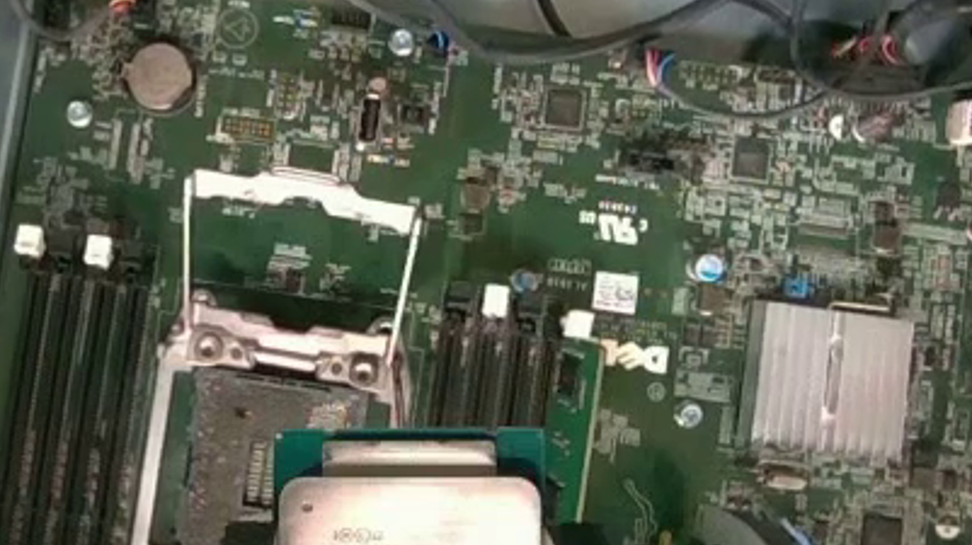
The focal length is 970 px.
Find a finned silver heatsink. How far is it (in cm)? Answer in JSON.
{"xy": [827, 381], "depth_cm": 27.5}
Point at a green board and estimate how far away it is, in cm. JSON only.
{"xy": [558, 178], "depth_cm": 29.1}
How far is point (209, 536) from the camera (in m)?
0.282
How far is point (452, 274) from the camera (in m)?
0.289
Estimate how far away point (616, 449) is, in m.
0.285
